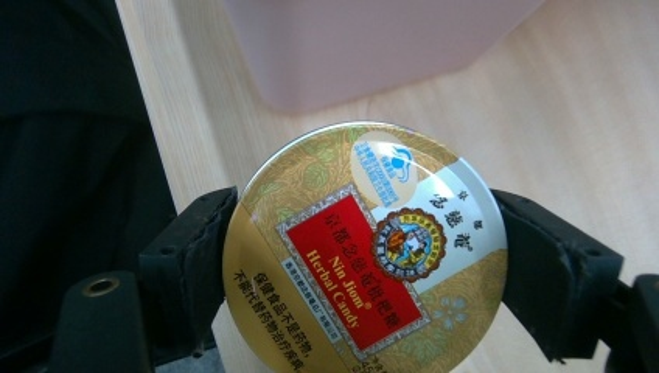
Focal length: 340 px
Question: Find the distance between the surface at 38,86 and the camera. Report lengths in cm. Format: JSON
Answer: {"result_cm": 21.0}

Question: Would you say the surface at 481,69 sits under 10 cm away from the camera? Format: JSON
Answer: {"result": false}

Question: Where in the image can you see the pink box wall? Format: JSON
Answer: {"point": [373, 47]}

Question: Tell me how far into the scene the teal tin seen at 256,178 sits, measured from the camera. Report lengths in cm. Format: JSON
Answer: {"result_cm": null}

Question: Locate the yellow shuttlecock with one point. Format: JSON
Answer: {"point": null}

